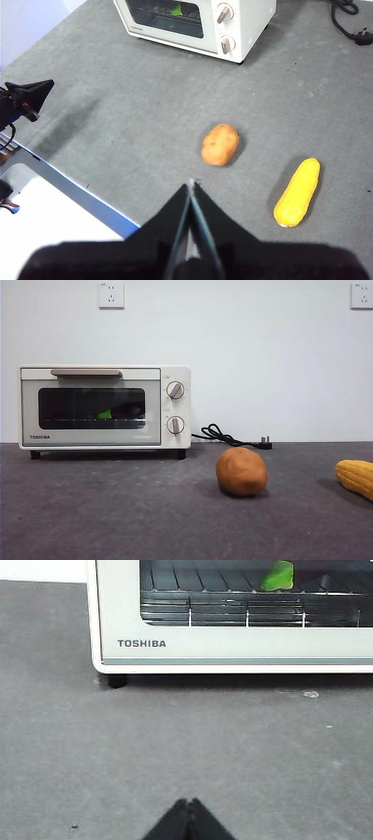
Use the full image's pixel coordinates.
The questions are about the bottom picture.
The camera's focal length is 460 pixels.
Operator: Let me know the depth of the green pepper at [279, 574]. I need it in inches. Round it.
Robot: 15 inches
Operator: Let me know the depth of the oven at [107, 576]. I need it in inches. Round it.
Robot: 14 inches
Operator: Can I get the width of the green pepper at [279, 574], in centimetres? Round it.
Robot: 2 centimetres
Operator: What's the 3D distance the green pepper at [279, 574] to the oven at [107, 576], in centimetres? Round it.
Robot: 14 centimetres
